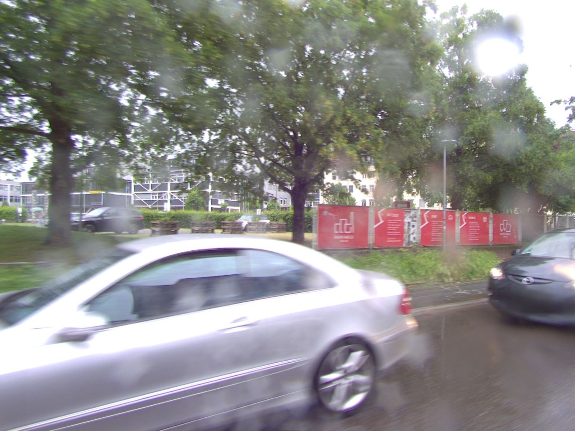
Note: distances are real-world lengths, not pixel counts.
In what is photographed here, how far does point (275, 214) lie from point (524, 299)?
1070 inches

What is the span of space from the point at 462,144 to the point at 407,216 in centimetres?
518

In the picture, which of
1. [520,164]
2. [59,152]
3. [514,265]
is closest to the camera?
[514,265]

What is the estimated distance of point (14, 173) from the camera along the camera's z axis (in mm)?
15251

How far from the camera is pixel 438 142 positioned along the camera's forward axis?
1805cm

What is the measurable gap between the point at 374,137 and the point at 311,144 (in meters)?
2.99

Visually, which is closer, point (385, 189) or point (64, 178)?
point (64, 178)

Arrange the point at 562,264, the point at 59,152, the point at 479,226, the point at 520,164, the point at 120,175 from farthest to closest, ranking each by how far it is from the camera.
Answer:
the point at 120,175 > the point at 479,226 > the point at 520,164 > the point at 59,152 > the point at 562,264

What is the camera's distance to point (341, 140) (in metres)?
9.68

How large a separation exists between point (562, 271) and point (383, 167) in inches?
267

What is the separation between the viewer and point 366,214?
1309cm

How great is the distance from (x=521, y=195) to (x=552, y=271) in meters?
22.5

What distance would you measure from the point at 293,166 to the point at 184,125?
7910 millimetres

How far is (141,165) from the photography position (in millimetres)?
18259

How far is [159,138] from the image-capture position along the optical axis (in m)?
14.9

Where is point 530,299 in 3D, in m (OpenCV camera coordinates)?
(3.57, 1.19, 5.15)

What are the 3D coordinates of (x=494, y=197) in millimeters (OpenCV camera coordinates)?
(13428, -1152, 22844)

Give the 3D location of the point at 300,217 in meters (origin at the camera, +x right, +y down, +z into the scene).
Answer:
(0.54, 0.08, 14.98)

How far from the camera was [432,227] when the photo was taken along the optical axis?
1491 centimetres

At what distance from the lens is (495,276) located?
6076mm

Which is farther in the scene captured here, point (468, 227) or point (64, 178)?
point (468, 227)

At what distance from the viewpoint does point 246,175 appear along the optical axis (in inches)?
707

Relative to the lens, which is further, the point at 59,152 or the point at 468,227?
the point at 468,227
